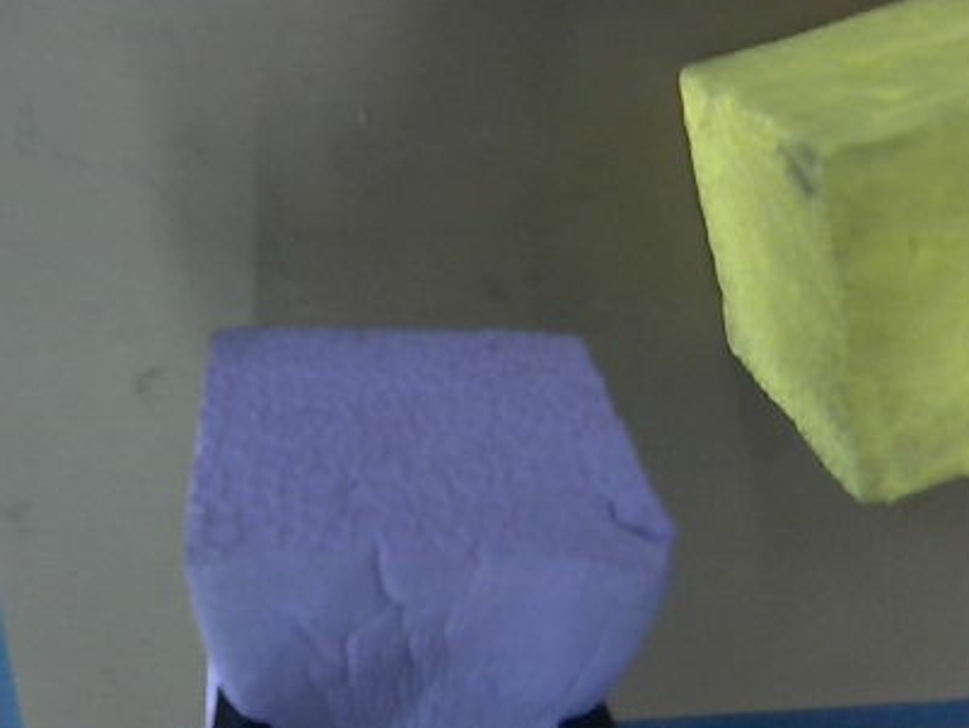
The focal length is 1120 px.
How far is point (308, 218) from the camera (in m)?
0.21
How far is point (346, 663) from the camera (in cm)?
13.6
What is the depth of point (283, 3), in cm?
19.8
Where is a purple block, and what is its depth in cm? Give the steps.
Location: (431, 533)
Endpoints: (199, 620), (651, 620)
Span in the image = 651 - 199 = 452 px
Actual span ≈ 5.4 cm
Distance = focal length · actual span / span in the image = 1120 · 5.4 / 452 = 13.4 cm
